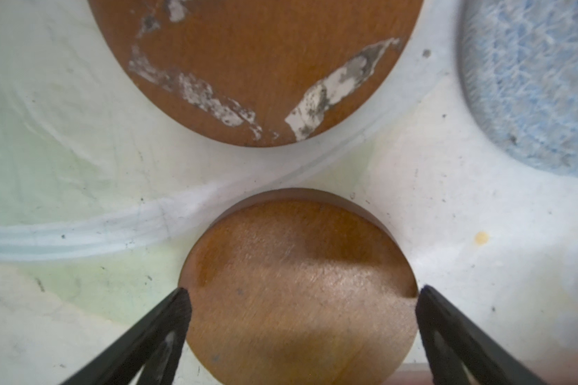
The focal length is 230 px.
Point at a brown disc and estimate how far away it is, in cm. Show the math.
Location: (298, 279)
Edges: (182, 286), (416, 286)
Apparent span = 416 - 182 = 234 px
Physical span: about 10.2 cm
Depth = focal length * physical span / apparent span = 230 * 10.2 / 234 = 10.0 cm
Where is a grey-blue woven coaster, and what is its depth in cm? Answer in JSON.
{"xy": [555, 35], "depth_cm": 7.7}
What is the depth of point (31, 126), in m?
0.097
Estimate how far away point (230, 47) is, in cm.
7.7
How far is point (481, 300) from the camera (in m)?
0.113
